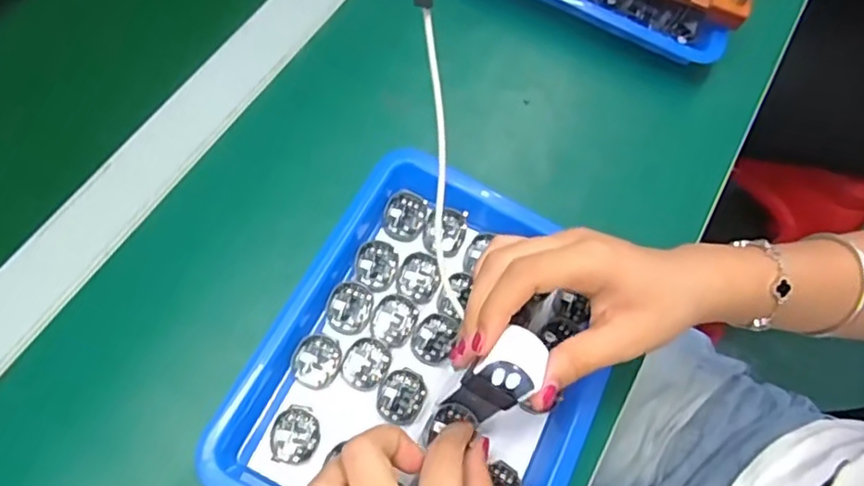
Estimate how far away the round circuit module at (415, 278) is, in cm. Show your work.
Edge pixels: (430, 255), (409, 298)
Actual size: about 2.8 cm
Apparent size = sqrt((430 - 409)^2 + (298 - 255)^2) = 48 px
Focal length: about 640 px
Distance from the camera = focal length * actual size / apparent size = 640 * 2.8 / 48 = 37.3 cm
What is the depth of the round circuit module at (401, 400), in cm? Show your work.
Edge pixels: (403, 368), (402, 425)
Actual size: about 3.1 cm
Apparent size = sqrt((403 - 402)^2 + (425 - 368)^2) = 57 px
Distance from the camera = focal length * actual size / apparent size = 640 * 3.1 / 57 = 34.8 cm
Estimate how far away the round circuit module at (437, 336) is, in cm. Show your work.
Edge pixels: (443, 314), (424, 363)
Actual size: about 3.0 cm
Apparent size = sqrt((443 - 424)^2 + (363 - 314)^2) = 53 px
Distance from the camera = focal length * actual size / apparent size = 640 * 3.0 / 53 = 36.2 cm
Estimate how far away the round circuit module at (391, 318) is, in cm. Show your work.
Edge pixels: (406, 298), (380, 341)
Actual size: about 2.9 cm
Apparent size = sqrt((406 - 380)^2 + (341 - 298)^2) = 50 px
Distance from the camera = focal length * actual size / apparent size = 640 * 2.9 / 50 = 37.1 cm
